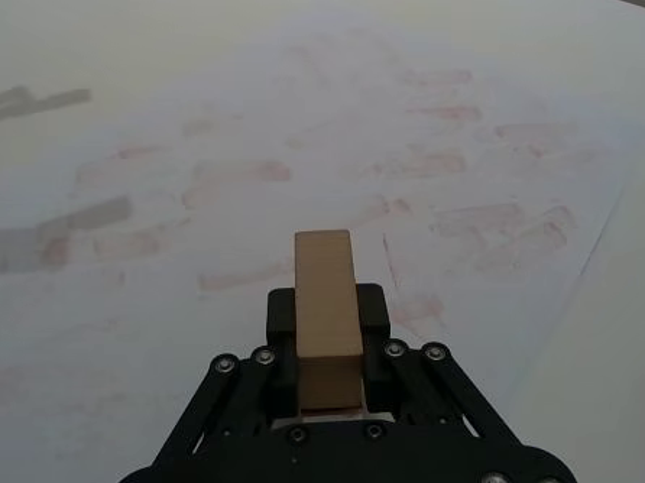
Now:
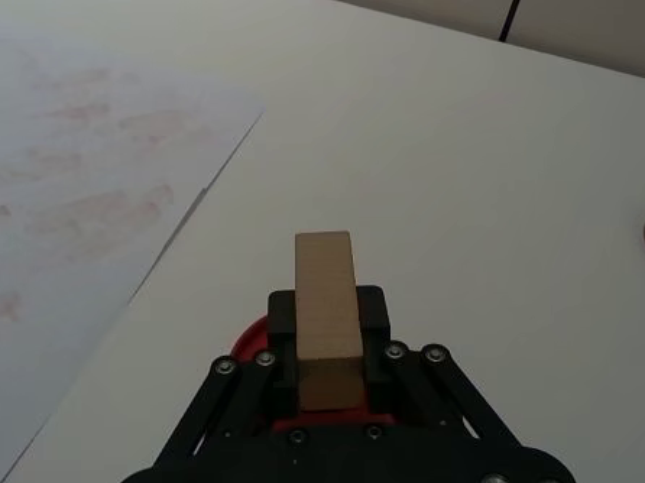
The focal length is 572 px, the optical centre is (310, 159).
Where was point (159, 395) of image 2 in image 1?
[617, 449]
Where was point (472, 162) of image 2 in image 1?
out of view
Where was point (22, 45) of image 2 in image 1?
[379, 38]
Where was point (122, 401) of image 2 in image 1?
[576, 445]
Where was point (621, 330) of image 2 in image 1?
out of view
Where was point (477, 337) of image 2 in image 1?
out of view
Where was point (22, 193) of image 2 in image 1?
[416, 189]
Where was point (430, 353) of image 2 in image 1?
on the gripper
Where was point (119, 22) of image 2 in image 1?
[467, 24]
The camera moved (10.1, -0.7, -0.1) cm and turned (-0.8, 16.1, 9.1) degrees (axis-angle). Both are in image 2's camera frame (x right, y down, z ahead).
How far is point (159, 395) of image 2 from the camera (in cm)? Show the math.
In image 1: (617, 449)
Lens distortion: small
With the camera's turn undone = (617, 449) rotated by (0.8, -16.1, -9.1) degrees = (467, 374)
Disparity in x = 467 - 159 = 308 px
Pixels from centre = 467 - 310 = 157 px
Depth = (focal length * move right - pixels from centre * move ahead) / disparity = (572 * 10.1 - 157 * (-0.1)) / 308 = (5777.2 - (-15.7)) / 308 = 5792.9 / 308 = 18.8 cm
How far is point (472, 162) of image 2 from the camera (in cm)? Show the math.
In image 1: out of view, so can't triangulate
Depth by eye ≈ 29.3 cm
